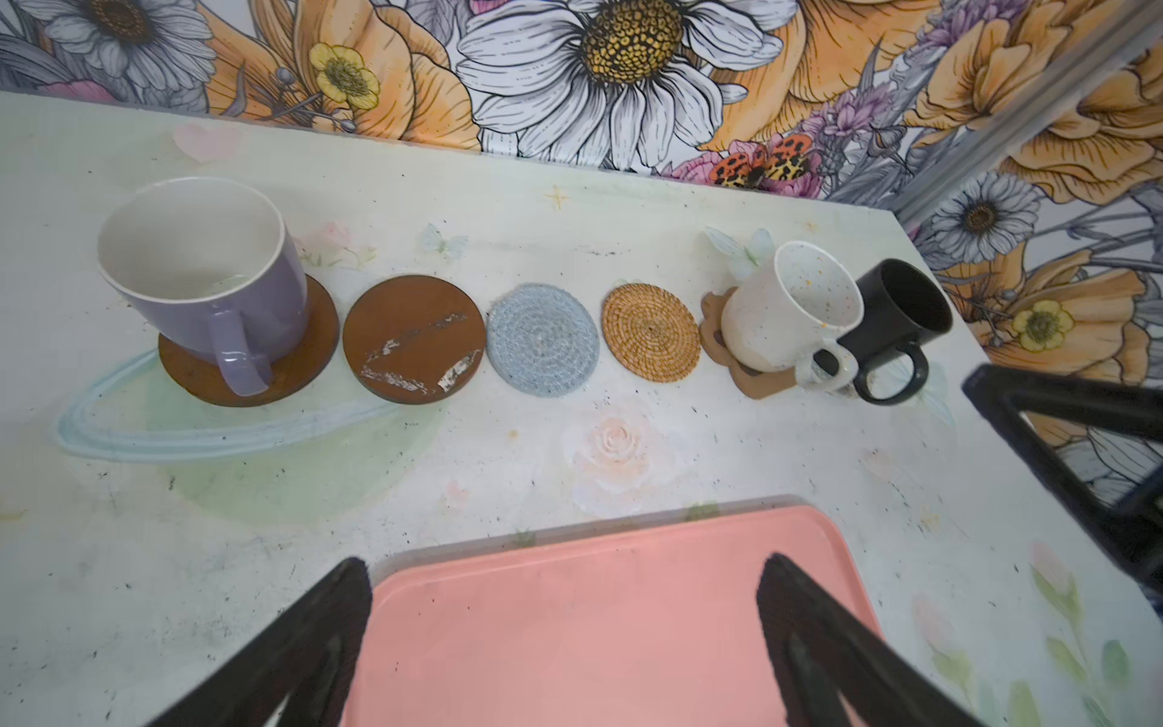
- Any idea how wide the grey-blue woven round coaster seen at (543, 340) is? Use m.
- 0.104m
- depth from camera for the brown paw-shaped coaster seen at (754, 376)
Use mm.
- 415mm
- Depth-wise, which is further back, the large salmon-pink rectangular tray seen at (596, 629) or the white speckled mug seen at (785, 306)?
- The white speckled mug
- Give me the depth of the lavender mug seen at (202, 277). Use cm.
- 28.5cm
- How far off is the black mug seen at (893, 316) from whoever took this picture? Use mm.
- 372mm
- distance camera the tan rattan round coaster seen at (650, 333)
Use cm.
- 40.6cm
